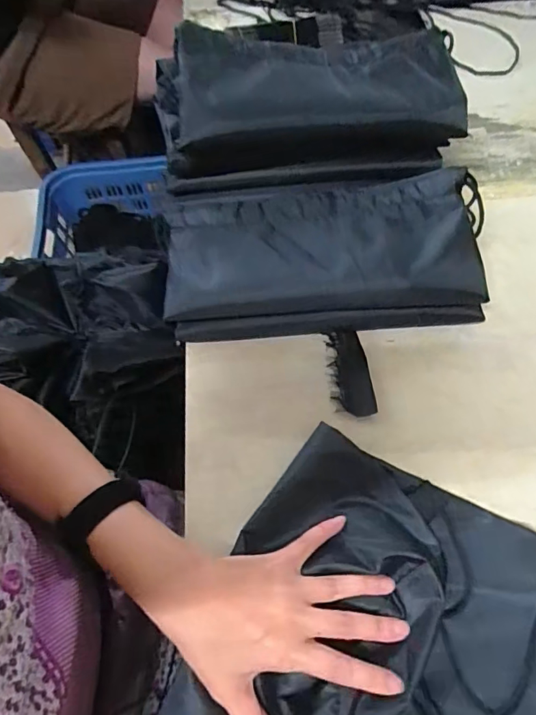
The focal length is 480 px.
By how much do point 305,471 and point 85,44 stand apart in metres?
1.051

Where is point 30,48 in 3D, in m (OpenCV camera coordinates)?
(-0.441, -0.574, 0.898)

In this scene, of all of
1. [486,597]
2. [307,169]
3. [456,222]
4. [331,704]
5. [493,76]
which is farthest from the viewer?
[493,76]

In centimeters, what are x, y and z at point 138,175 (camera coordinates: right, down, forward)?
(-33.0, -46.4, 123.0)

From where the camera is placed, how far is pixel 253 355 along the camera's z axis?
46.6cm

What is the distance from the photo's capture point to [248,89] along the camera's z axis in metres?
0.449

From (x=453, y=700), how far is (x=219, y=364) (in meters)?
0.315

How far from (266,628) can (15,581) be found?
15.8 centimetres

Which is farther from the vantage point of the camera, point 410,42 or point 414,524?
point 410,42

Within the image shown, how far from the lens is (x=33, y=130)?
1070 millimetres

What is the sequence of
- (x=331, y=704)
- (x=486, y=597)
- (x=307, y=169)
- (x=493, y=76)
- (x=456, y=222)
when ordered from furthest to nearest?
(x=493, y=76)
(x=307, y=169)
(x=456, y=222)
(x=486, y=597)
(x=331, y=704)

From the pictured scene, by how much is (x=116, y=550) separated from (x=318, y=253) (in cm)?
29.4

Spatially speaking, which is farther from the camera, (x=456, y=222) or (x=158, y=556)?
(x=456, y=222)

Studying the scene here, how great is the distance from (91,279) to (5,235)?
1.099 metres

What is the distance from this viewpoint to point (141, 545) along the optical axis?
0.332m

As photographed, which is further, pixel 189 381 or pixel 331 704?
pixel 189 381

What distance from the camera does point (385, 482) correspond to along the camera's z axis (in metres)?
0.392

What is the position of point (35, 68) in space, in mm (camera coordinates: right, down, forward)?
(-442, -548, 917)

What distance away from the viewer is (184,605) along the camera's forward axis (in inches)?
12.41

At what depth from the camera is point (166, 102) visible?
1.632 feet

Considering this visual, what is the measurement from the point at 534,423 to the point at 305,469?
0.209 metres

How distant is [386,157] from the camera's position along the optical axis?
0.495m

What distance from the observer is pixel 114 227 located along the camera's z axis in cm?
130.0
